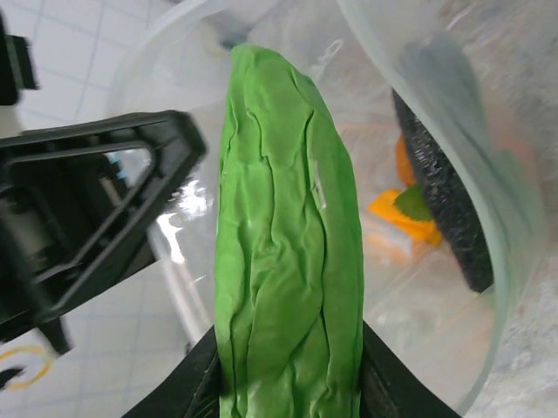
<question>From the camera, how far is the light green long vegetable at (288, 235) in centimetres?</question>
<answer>About 7.1 centimetres from the camera.</answer>
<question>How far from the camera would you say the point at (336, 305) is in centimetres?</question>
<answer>I'd estimate 7.4 centimetres.</answer>
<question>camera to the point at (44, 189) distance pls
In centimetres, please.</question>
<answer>Roughly 12.2 centimetres.</answer>
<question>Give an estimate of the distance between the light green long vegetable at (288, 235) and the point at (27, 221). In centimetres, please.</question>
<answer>It comes to 10.3 centimetres.</answer>
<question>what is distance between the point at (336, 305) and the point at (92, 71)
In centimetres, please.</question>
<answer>My estimate is 72.8 centimetres.</answer>
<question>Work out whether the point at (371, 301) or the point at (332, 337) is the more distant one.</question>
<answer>The point at (371, 301) is further away.</answer>
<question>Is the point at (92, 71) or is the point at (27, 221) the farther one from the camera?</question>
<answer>The point at (92, 71) is the more distant one.</answer>
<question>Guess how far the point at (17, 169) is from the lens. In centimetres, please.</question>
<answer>Estimated at 11.5 centimetres.</answer>
